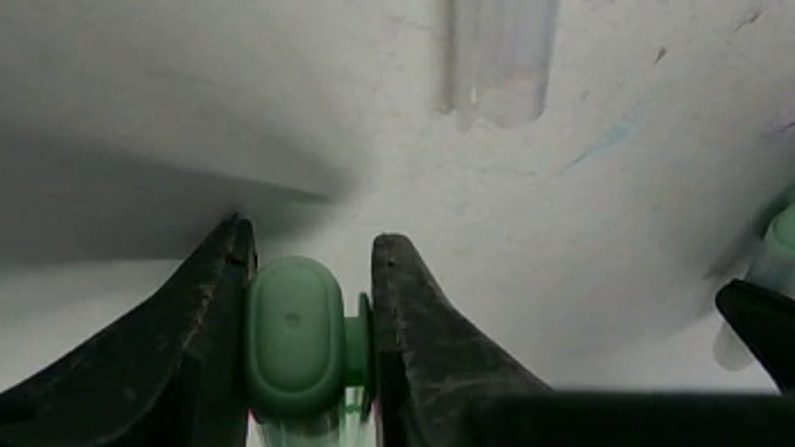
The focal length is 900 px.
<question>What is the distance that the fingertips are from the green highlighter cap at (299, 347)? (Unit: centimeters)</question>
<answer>3.0 cm</answer>
